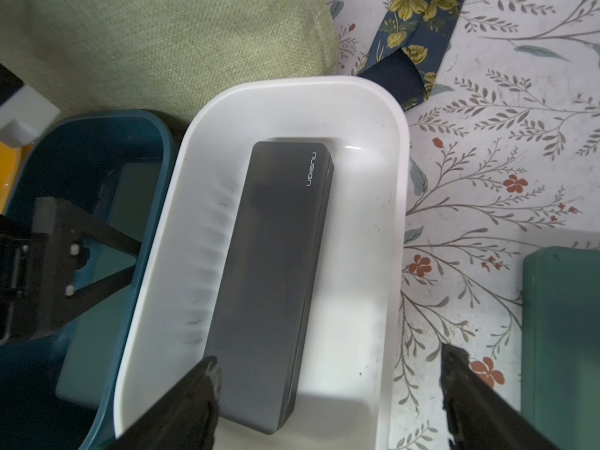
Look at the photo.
### In the wrist camera image, what side-to-side and up-down translation aligns the tool tip with the white tub at 399,160 (centimeters)? Round it. Reply in plain English.
The planar move that aligns the end effector with the white tub at 399,160 is 4 centimetres right and 5 centimetres up.

### Which direction, left or right, aligns the end effector with the pillow at 164,52? Reply in plain English.
Measured against the claw, the pillow at 164,52 lies left.

### Looking at the wrist feed, should the fingers be moved up or down to point at the pillow at 164,52? Reply in plain English.
The gripper, to aim squarely at the pillow at 164,52, must move in the image up.

### Quick check: fingertips to the white tub at 399,160, along the approach axis, how far (centimeters)? Round it. Reply in plain English.
In the pointing direction, the distance still to close between the jaws and the white tub at 399,160 is 9 centimetres.

### Would the gripper still be short of the pillow at 164,52 after advancing 23 centimetres in the direction it points?
no

